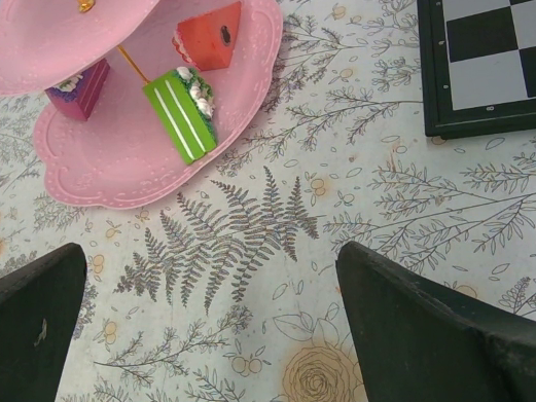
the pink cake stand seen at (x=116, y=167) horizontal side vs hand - Left.
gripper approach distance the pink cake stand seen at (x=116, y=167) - 19.2 centimetres.
